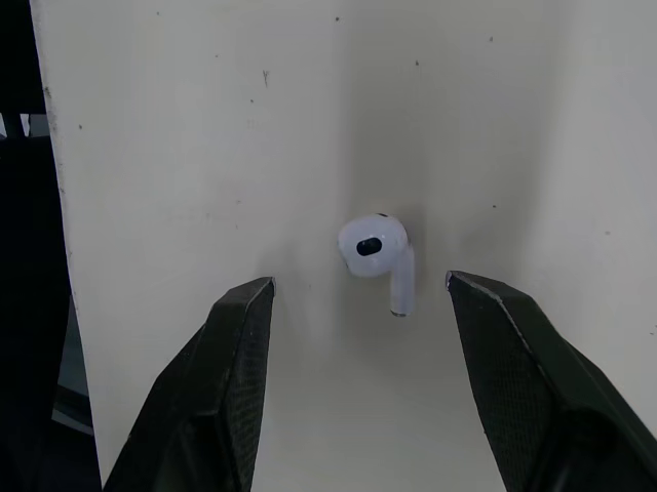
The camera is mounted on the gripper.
(1) Looking at this photo, is the point at column 256, row 275 or the point at column 534, row 364 farther from where the picture was taken?
[1] the point at column 256, row 275
[2] the point at column 534, row 364
Solution: 1
(2) Estimate how far from the lens the point at column 309, row 156 is.
[1] 16.4 inches
[2] 3.9 inches
[3] 33.9 inches
[4] 8.0 inches
Solution: 2
(3) Measured from the camera, is the point at column 250, row 162 farther than the point at column 92, row 350?
[1] No
[2] Yes
Solution: 1
